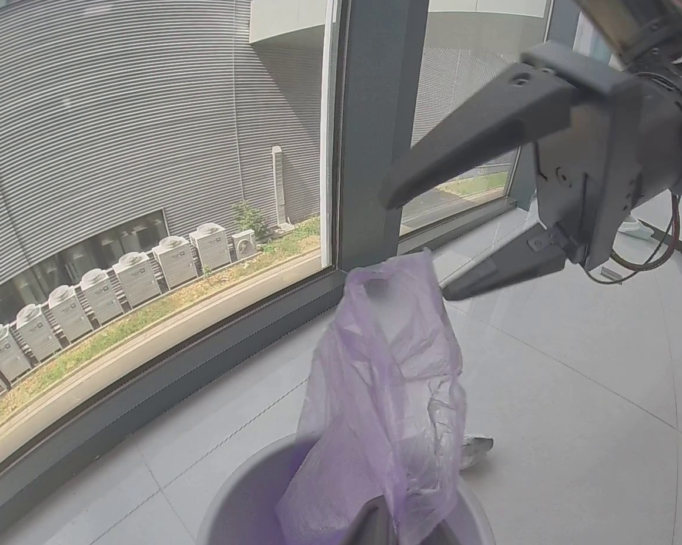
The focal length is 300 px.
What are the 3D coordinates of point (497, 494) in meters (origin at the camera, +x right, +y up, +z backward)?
(0.240, -0.341, -0.352)

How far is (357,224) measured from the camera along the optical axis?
75.5cm

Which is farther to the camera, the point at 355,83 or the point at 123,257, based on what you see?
the point at 355,83

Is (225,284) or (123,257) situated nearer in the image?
(123,257)

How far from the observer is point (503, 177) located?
1604 millimetres

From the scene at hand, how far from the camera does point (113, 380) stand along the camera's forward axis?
50.2 cm

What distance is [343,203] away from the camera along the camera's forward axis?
76.1 centimetres

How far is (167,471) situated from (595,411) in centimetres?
85.6

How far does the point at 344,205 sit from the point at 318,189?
74mm

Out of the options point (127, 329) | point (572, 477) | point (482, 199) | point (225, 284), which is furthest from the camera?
point (482, 199)

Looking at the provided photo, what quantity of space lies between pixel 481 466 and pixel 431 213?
3.168ft

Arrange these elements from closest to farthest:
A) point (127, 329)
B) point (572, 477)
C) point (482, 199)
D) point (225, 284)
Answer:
point (572, 477) < point (127, 329) < point (225, 284) < point (482, 199)

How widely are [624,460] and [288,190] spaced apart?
35.95 inches

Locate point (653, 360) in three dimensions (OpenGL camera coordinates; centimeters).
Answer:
(92.7, -21.6, -59.5)

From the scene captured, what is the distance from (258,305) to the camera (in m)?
0.709

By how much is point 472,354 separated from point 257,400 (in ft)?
1.564

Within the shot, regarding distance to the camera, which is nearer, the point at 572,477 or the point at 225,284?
the point at 572,477

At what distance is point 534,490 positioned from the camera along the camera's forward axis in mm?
348

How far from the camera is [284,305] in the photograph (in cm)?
71.5

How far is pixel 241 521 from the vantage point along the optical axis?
19.7 centimetres

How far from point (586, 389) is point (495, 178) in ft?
4.231

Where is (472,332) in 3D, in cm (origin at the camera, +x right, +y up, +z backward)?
(32.8, -14.3, -70.3)

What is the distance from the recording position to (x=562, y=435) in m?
0.433
